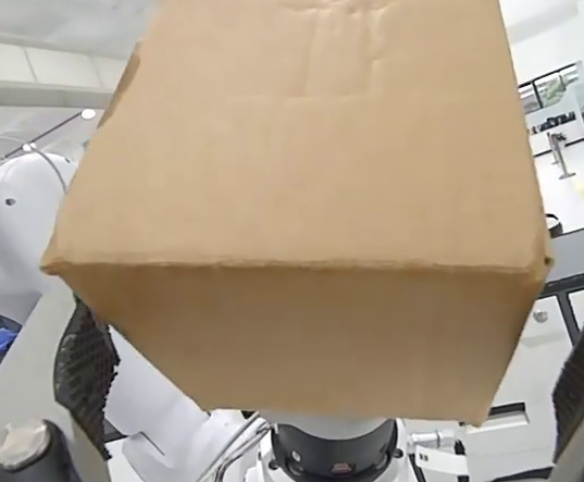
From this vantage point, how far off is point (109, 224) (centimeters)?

8.5 centimeters.

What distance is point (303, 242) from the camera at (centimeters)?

7.6 centimeters.

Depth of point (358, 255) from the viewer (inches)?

2.9 inches.

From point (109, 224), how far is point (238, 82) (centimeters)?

3.4 centimeters.

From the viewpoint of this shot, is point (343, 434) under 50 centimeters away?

Yes.

